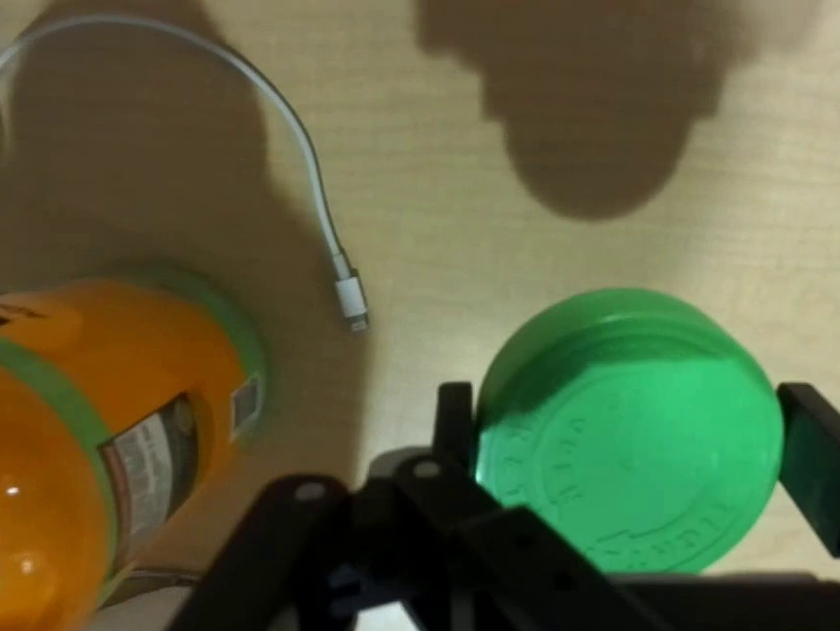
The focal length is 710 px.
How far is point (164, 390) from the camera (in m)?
0.202
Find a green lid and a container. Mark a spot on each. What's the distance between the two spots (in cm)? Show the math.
Green lid: pixel (629, 411), depth ≈ 15.0 cm
Container: pixel (68, 400), depth ≈ 16.4 cm
Difference across the image ≈ 12.7 cm
Depth difference = 16.4 − 15.0 = 1.4 cm
Distance = √(difference across the image² + depth difference²) = √(12.7² + 1.4²) = 12.8 cm
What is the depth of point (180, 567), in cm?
31.3
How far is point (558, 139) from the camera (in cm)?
27.8
